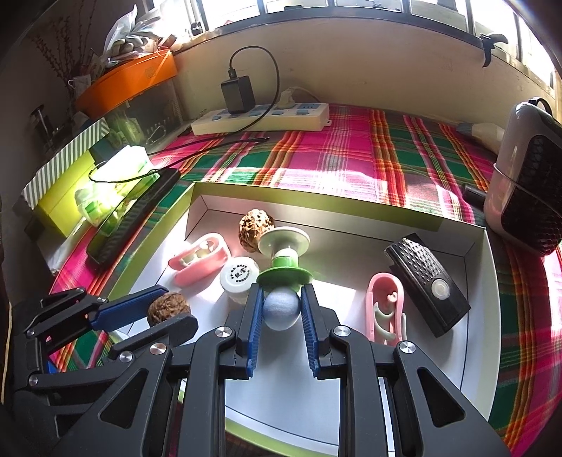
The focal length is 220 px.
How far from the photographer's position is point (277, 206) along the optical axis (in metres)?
0.17

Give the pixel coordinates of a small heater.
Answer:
(527,176)

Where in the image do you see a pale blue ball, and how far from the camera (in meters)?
(280, 312), 0.109 meters

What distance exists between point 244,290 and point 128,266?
0.300 feet

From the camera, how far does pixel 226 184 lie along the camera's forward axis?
0.555 ft

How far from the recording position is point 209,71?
14.69 inches

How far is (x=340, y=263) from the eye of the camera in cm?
14.6

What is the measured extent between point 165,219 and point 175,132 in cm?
39.4

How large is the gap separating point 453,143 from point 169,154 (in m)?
0.49

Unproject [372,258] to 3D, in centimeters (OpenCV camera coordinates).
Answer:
(6.6, 1.6, 14.3)

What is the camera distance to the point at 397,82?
28.3 centimetres

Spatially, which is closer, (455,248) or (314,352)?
(314,352)

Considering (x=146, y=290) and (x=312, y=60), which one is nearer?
(x=146, y=290)

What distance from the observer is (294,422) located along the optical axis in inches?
3.37

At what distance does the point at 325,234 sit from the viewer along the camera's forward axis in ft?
0.53

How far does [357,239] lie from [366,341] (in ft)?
0.31

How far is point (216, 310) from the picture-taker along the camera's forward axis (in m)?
0.14

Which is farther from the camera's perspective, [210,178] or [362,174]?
[210,178]

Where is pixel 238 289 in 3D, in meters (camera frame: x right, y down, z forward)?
(-0.025, 0.032, 0.125)
